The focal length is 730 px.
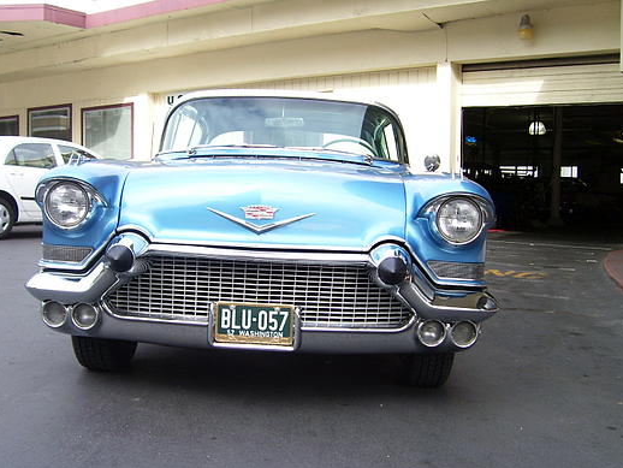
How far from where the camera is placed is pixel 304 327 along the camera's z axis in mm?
3076

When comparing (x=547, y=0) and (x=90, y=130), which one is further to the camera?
(x=90, y=130)

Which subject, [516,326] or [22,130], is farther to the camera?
[22,130]

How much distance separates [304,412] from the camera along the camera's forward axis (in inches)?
127

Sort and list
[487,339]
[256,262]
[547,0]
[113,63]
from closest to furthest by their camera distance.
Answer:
[256,262] < [487,339] < [547,0] < [113,63]

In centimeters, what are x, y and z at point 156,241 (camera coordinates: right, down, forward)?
(-66, 3, 308)

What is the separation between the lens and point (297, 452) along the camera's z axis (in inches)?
108

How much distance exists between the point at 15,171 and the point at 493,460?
29.5 ft

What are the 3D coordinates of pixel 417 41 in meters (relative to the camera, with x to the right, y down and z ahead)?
(1.91, -3.45, 13.18)

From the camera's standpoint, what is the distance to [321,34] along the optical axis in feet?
45.8

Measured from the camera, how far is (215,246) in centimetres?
306

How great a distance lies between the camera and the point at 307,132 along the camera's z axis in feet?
14.7

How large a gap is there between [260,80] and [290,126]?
11.0 metres

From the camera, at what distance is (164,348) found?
4253 millimetres

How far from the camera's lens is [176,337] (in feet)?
10.2

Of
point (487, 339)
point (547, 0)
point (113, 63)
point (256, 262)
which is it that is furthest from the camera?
point (113, 63)

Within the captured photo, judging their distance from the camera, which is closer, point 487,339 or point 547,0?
point 487,339

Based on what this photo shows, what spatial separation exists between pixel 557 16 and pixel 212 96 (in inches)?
346

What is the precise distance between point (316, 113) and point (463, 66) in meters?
9.25

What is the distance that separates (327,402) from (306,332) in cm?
48

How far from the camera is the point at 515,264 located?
9.31 m

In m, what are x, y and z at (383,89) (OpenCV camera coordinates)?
(1.35, -2.73, 13.87)

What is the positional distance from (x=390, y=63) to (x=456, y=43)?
1314mm
